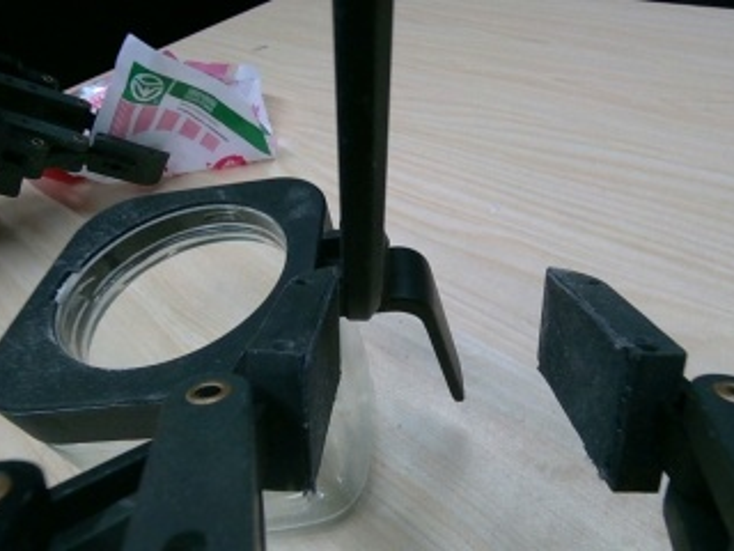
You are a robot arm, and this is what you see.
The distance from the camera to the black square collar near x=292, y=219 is 4.9 in.
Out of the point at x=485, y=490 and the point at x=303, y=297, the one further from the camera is the point at x=485, y=490.
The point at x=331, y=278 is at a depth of 3.6 in.
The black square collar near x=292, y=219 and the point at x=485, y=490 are 4.0 in apart.
